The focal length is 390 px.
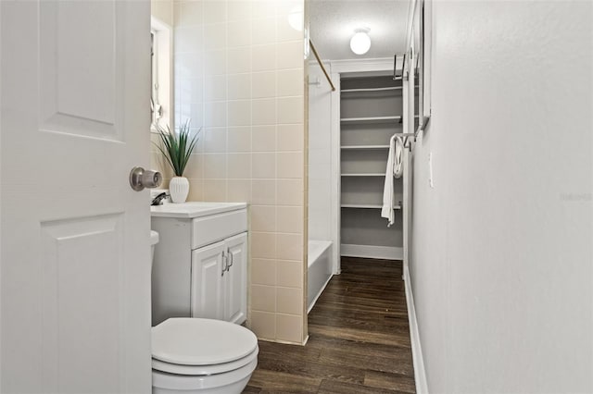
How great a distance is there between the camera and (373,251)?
4.84m

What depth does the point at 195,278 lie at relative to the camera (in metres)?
1.77

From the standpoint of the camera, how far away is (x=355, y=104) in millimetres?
4824

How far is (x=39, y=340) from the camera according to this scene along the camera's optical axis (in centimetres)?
72

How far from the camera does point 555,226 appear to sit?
344 millimetres

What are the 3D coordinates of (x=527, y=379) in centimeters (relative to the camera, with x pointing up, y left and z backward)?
(-19, -24, -40)

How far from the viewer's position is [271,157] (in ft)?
7.39

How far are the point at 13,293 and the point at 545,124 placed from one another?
0.82 m

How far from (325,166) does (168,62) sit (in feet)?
6.67

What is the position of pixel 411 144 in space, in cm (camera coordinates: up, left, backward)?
(42, -92, -309)

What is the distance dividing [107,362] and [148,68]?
74 centimetres

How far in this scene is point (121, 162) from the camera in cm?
93

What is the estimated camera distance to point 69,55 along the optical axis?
78 centimetres

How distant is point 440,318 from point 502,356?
2.22 ft

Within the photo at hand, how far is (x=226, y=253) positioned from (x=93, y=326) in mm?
1192

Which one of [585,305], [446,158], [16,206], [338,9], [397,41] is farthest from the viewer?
[397,41]

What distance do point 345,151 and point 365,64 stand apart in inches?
44.0

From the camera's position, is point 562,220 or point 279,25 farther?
point 279,25

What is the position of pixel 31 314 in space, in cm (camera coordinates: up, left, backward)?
(-21, 48, -70)

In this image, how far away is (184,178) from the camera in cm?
230

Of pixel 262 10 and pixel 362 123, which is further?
pixel 362 123

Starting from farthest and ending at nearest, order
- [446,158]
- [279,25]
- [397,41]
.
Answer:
[397,41]
[279,25]
[446,158]

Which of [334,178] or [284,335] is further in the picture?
[334,178]
